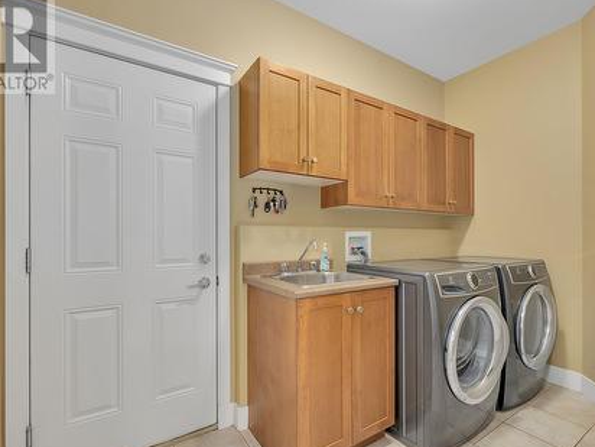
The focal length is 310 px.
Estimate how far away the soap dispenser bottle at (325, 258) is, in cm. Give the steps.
Edges: (325, 242), (324, 272)
True size ≈ 21.1 cm
Size in pixels = √((325 - 324)² + (272 - 242)²) = 30 px
Depth = focal length · true size / size in pixels = 310 · 21.1 / 30 = 218.0 cm
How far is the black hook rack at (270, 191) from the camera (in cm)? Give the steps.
Edges: (251, 190), (283, 191)
True size ≈ 21.6 cm
Size in pixels = √((283 - 251)² + (191 - 190)²) = 32 px
Depth = focal length · true size / size in pixels = 310 · 21.6 / 32 = 209.2 cm
